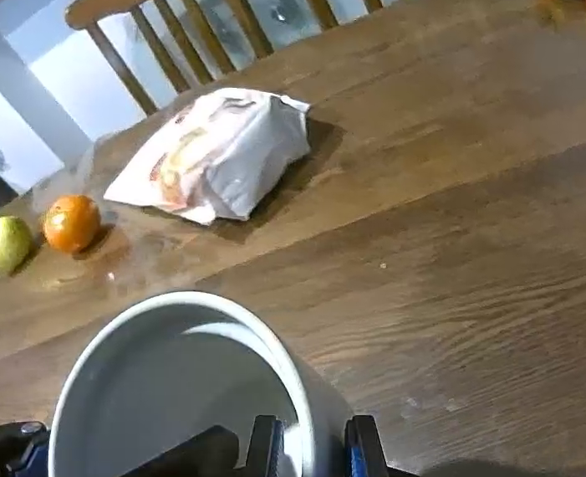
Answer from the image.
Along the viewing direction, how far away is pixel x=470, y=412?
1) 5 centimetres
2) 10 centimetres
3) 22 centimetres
3

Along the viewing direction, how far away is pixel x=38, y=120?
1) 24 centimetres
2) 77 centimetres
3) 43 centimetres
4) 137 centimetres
4

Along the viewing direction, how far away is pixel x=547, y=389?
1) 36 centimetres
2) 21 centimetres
2

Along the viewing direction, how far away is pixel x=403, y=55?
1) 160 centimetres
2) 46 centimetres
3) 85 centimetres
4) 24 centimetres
2

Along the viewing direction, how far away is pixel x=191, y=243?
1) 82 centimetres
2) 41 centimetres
2

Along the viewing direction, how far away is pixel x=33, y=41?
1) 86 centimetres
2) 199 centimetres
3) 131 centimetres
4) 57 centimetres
3

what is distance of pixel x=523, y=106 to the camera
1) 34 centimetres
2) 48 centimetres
1

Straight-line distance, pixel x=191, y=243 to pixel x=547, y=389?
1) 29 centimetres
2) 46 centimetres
1

